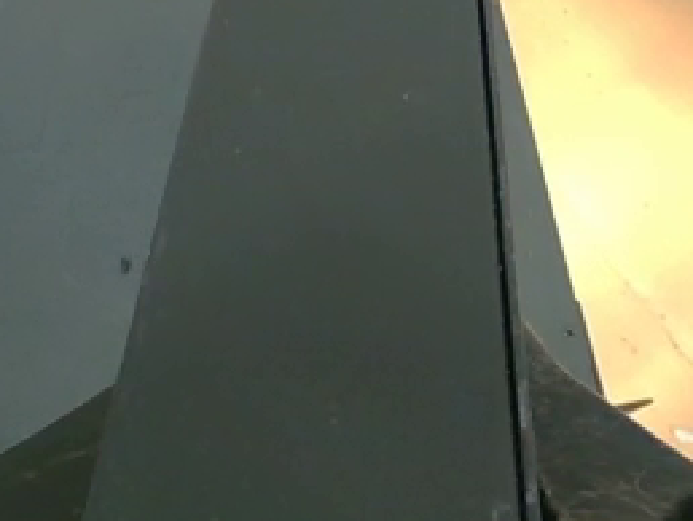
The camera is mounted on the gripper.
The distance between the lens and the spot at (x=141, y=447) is 7.6 centimetres.
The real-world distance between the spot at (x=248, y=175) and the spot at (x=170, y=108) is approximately 29.0 centimetres.
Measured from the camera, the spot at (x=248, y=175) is 9.3 centimetres away.
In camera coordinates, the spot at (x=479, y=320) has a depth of 8.3 centimetres.
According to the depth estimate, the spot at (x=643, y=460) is 8.3 centimetres from the camera.
